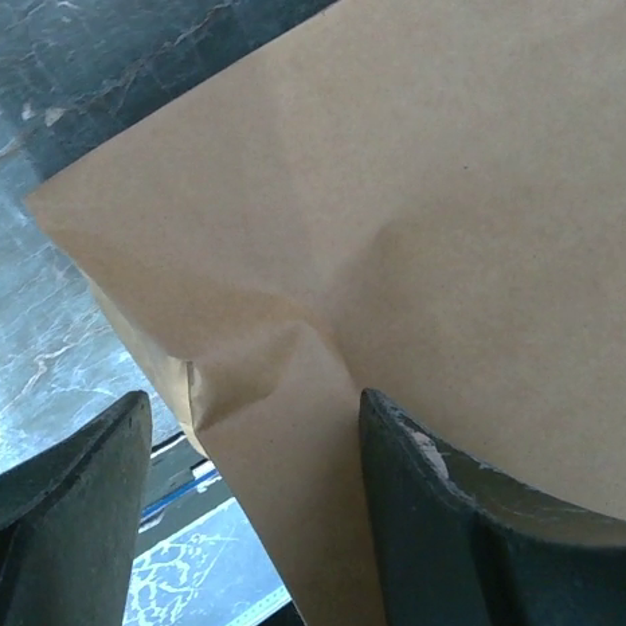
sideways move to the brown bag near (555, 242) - 0.09m right
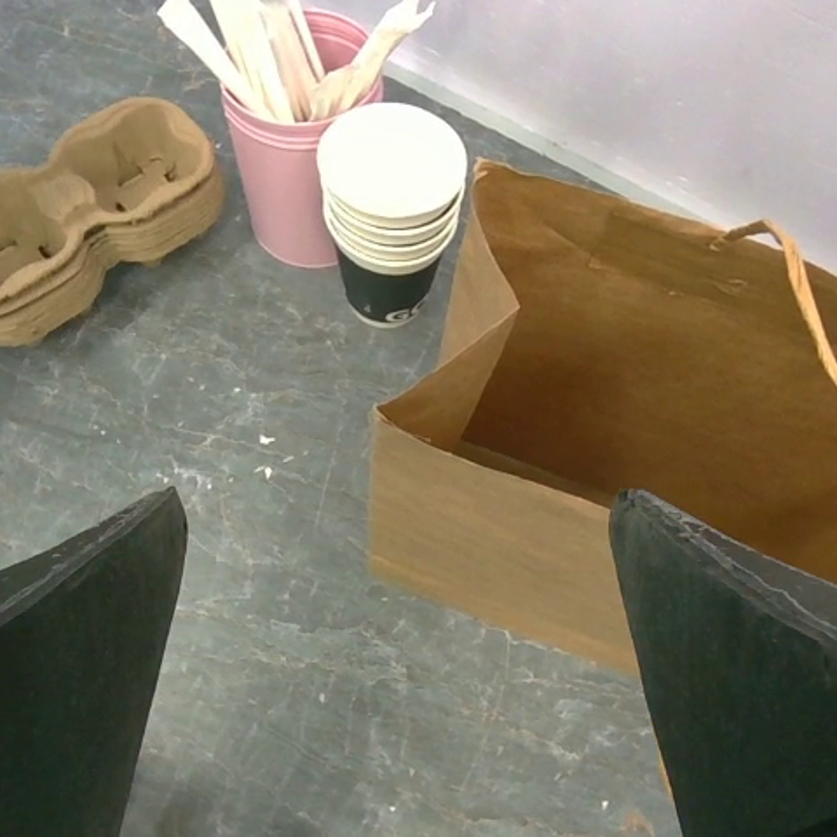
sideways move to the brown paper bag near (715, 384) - 0.15m right
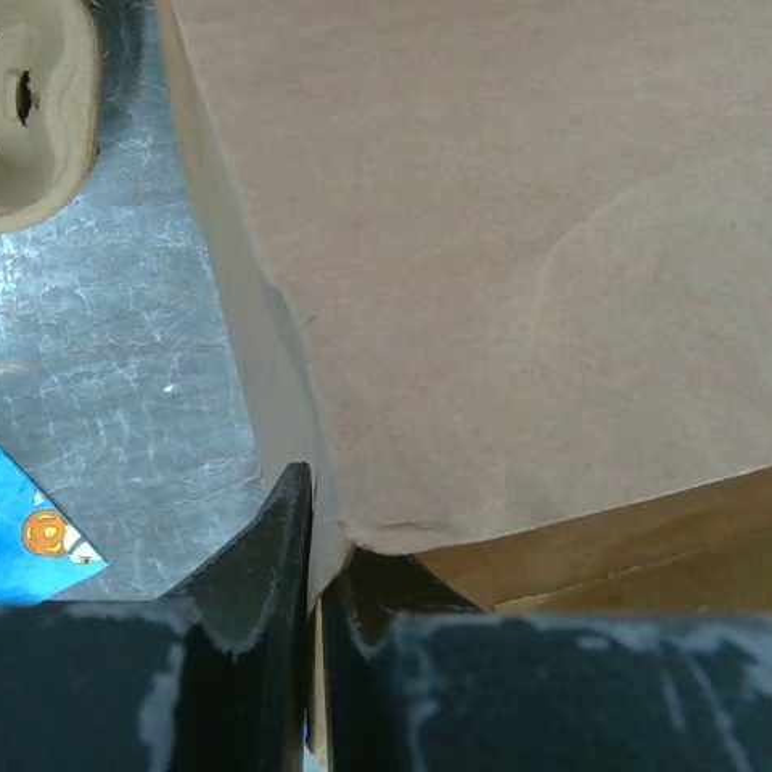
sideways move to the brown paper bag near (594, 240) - 0.06m right
